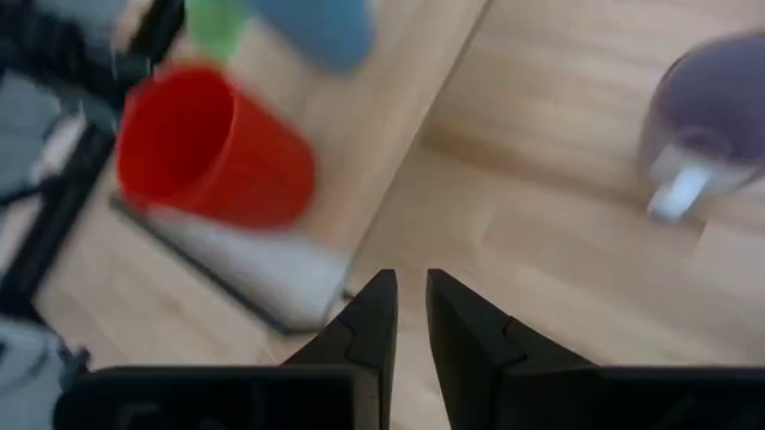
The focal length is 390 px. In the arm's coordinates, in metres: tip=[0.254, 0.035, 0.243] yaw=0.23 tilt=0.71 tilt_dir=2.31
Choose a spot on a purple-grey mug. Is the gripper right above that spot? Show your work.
Purple-grey mug: at (708, 115)
Spot straight below the gripper: (507, 306)
Gap right in the picture ≈ 0.151 m
Gap up in the picture ≈ 0.129 m
Picture right, in the arm's axes = (cos(yaw), sin(yaw)) = (cos(0.23), sin(0.23)) = (0.974, 0.228)
Picture up, in the arm's axes = (-sin(yaw), cos(yaw)) = (-0.228, 0.974)
Move = gap right * picture right + gap up * picture up = 0.151 * (0.974, 0.228) + 0.129 * (-0.228, 0.974) = (0.118, 0.160) m
Goal = tip + move = (0.254, 0.035) + (0.118, 0.160) = (0.372, 0.195) m
Distance to move = sqrt(0.118^2 + 0.160^2) = 0.199 m
Lined up (within 0.02 m)? 0.199 >= 0.02, so no
